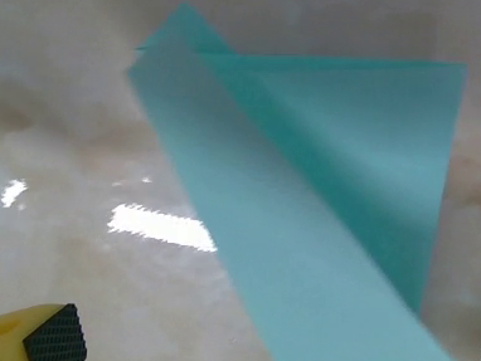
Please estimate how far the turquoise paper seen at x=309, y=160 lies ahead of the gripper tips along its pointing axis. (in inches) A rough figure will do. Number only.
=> 2
